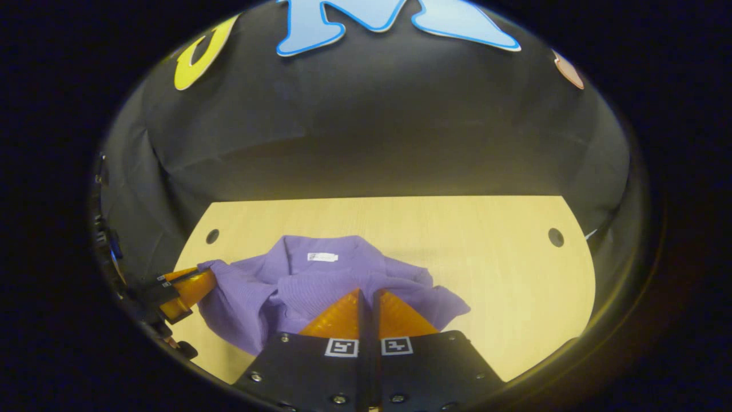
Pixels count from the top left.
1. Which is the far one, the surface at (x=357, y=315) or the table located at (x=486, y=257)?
The table located at (x=486, y=257).
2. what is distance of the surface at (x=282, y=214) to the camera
About 416 millimetres.
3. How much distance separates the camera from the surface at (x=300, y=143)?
About 305 millimetres.
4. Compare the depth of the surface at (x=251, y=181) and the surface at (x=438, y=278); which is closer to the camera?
The surface at (x=438, y=278).
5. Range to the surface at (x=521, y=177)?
About 302 millimetres.
